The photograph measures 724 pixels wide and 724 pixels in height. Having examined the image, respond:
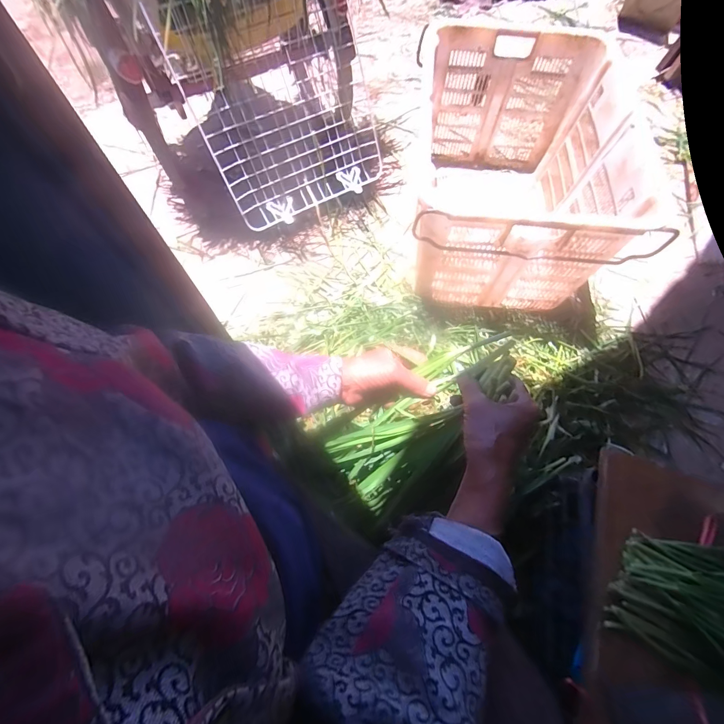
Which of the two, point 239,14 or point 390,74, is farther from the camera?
point 390,74

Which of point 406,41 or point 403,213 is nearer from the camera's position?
point 403,213

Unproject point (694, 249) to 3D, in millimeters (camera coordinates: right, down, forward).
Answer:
(1073, -363, 1137)

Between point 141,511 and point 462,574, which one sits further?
point 462,574

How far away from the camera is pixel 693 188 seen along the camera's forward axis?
47.85 inches

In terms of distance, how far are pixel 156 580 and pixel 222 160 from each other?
94.1cm

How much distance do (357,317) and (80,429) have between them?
79.4 centimetres

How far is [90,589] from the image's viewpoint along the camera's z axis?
150 mm

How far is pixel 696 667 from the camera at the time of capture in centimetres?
44.4

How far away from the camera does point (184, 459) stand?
8.50 inches

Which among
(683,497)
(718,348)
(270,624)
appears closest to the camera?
(270,624)

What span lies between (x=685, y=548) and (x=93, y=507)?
712 mm

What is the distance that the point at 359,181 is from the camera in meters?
1.04

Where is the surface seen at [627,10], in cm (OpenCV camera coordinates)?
(123.9, -163.9, 164.2)

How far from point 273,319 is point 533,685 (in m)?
0.88

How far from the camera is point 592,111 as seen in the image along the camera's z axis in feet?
3.02

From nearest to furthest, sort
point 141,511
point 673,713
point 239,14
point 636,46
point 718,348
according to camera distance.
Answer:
point 141,511
point 673,713
point 239,14
point 718,348
point 636,46

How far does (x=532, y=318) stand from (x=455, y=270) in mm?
283

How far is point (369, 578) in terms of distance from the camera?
1.048 ft

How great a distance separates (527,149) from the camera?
1.23 metres

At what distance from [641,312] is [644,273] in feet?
0.47

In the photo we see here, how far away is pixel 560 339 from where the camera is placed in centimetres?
95.4

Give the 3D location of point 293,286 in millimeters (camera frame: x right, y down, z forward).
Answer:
(-201, -221, 1030)
